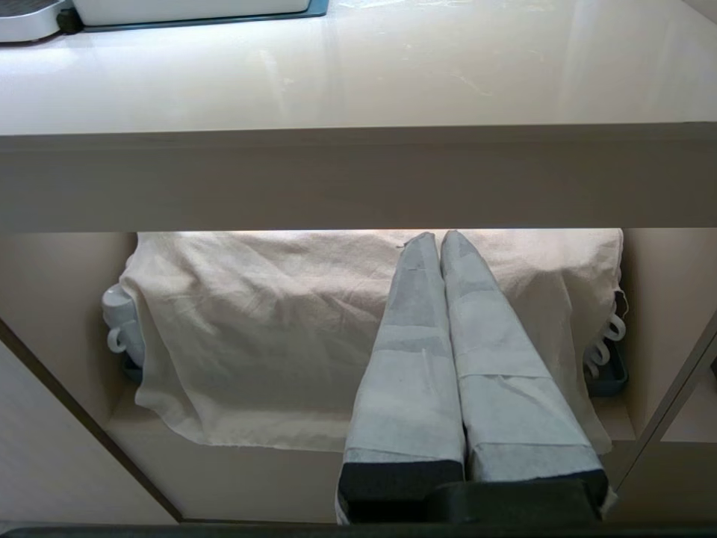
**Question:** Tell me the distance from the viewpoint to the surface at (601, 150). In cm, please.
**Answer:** 36.0cm

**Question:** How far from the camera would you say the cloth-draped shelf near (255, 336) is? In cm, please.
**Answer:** 73.5cm

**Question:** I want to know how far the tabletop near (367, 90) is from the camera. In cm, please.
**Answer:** 42.1cm

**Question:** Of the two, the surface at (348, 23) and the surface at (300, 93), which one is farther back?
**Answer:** The surface at (348, 23)

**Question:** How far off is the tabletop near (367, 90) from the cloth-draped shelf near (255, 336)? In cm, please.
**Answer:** 43.4cm

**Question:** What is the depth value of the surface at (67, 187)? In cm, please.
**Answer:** 44.7cm

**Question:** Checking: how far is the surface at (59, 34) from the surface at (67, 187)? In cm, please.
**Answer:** 29.1cm

